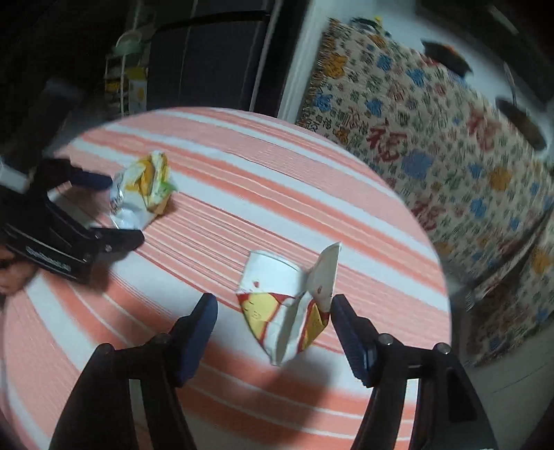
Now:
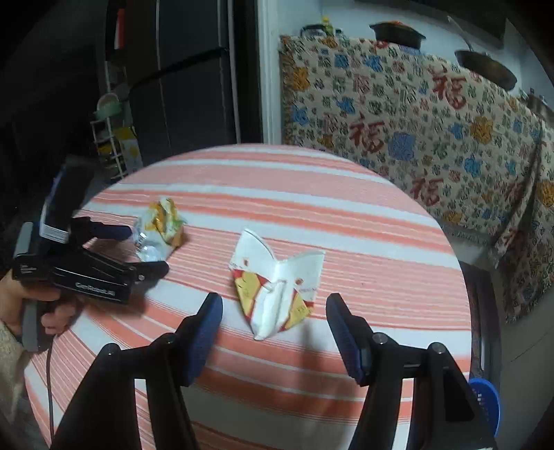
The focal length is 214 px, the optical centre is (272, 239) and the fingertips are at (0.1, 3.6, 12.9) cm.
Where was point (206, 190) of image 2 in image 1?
[209, 154]
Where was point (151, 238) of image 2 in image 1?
[130, 200]
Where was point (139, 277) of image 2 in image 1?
[106, 247]
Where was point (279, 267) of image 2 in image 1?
[277, 273]
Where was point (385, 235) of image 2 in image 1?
[389, 259]
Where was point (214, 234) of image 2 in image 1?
[207, 209]
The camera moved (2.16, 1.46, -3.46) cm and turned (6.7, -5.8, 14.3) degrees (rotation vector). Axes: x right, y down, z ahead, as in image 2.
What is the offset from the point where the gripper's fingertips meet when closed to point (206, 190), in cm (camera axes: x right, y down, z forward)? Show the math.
Same point in image 1: (209, 154)
Lens distortion: too large to triangulate
Estimated depth ≈ 32.5 cm
Right of the camera ≈ -10.5 cm
Down from the camera ≈ -7.8 cm
From the fingertips = (right, down, depth) - fingertips = (-10.5, -7.8, 32.5) - (0.1, 3.6, 12.9) = (-10.6, -11.4, 19.6) cm
Between the fingers? no
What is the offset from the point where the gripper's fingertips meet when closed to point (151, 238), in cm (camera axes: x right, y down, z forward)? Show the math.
Same point in image 1: (130, 200)
Lens distortion: large, but it has little effect on this depth
Without the rotation = (130, 200) rotated by (-6.7, 5.8, -14.3) degrees = (158, 258)
Disparity in y = 258 - 238 = 20 px
Pixels from centre = 258 - 239 = 19 px
Depth = (focal length × move down - pixels from centre × move ahead) / disparity = (214 × 1.46 - 19 × (-3.46)) / 20 = (312.44 - (-65.74)) / 20 = 378.18 / 20 = 18.9 cm
Right of the camera ≈ -12.1 cm
Down from the camera ≈ -0.1 cm
From the fingertips = (right, down, depth) - fingertips = (-12.1, -0.1, 18.9) - (0.1, 3.6, 12.9) = (-12.2, -3.7, 6.0) cm
Between the fingers? no
